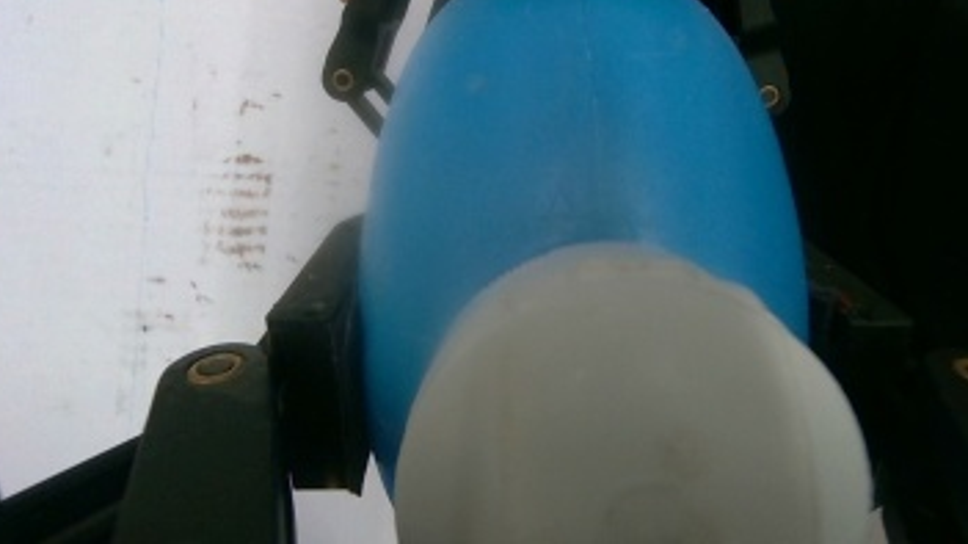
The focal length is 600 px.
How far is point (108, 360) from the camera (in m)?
0.38
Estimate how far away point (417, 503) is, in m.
0.06
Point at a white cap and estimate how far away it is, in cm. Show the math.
Pixel: (630, 415)
Endpoints: (420, 393), (839, 393)
Span in pixels = 839 - 420 = 419 px
True span ~ 4.1 cm
Depth = focal length * true span / span in pixels = 600 * 4.1 / 419 = 5.9 cm
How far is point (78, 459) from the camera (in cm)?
38.0
